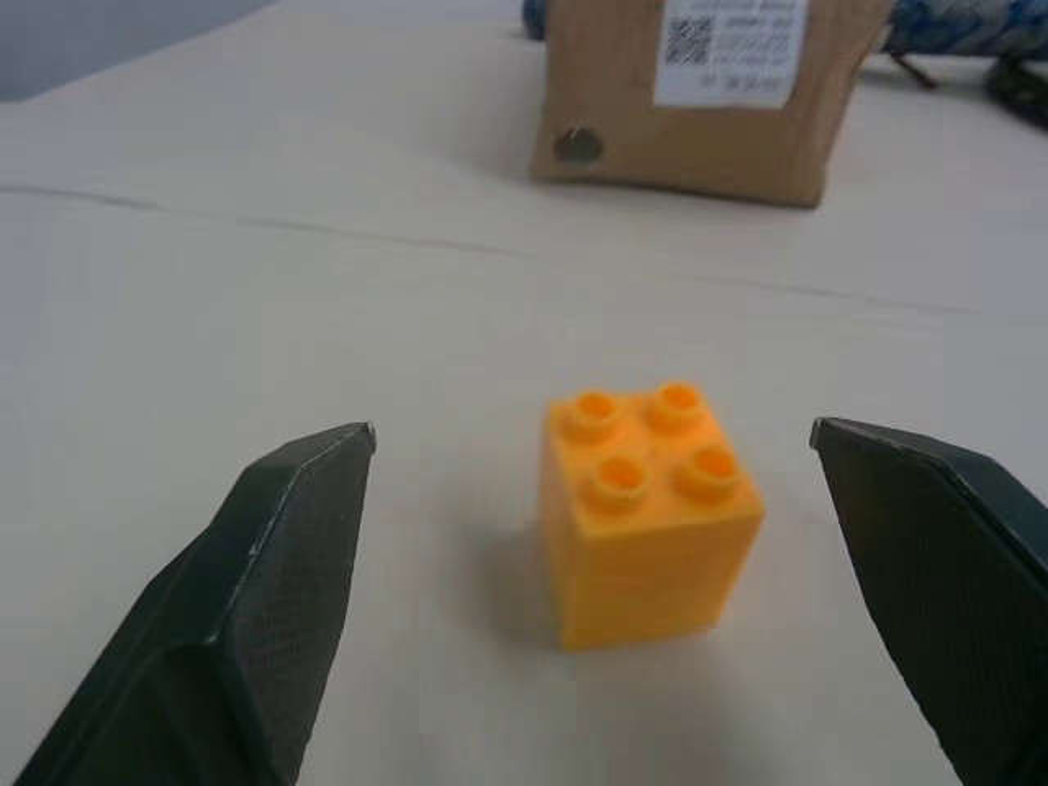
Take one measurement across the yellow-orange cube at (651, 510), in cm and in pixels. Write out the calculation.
Physical span: about 4.8 cm
Endpoints: (635, 392), (669, 635)
Span in the image = sqrt((669 - 635)^2 + (635 - 392)^2) = 245 px
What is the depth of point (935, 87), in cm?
45.6
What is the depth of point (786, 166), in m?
0.274
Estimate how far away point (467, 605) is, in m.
0.127
